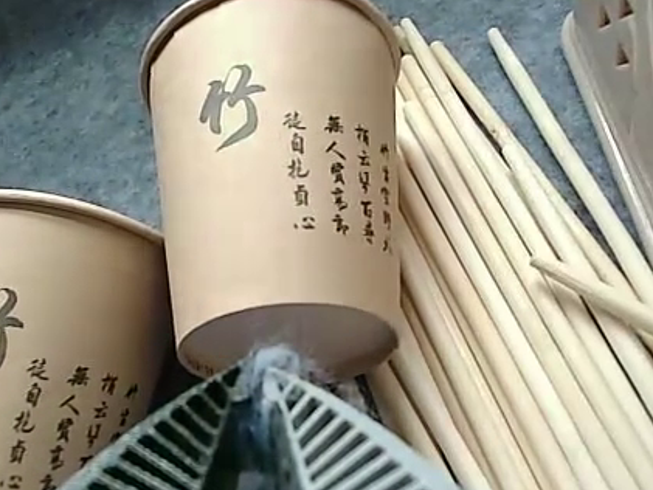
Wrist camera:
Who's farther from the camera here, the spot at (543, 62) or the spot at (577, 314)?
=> The spot at (543, 62) is more distant.
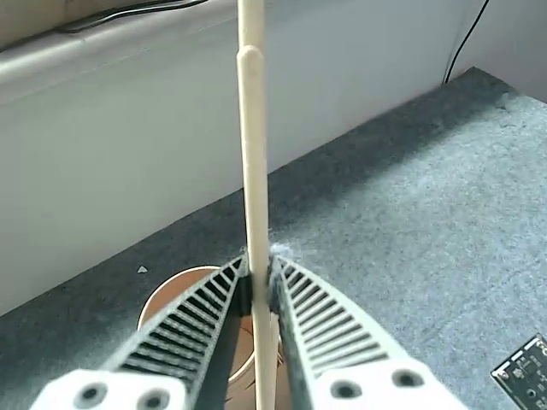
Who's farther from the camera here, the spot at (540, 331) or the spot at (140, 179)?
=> The spot at (140, 179) is more distant.
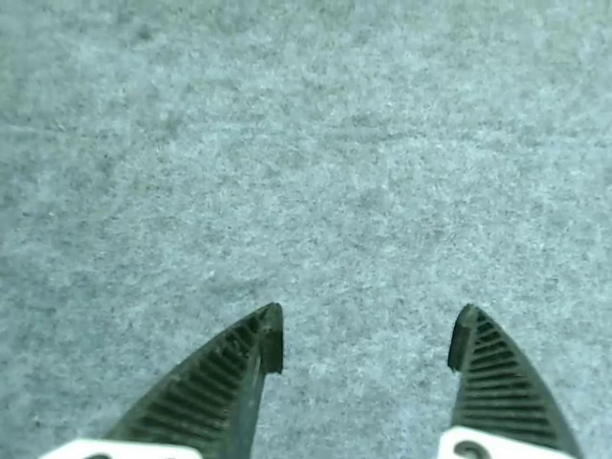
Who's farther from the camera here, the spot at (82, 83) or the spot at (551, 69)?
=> The spot at (551, 69) is more distant.
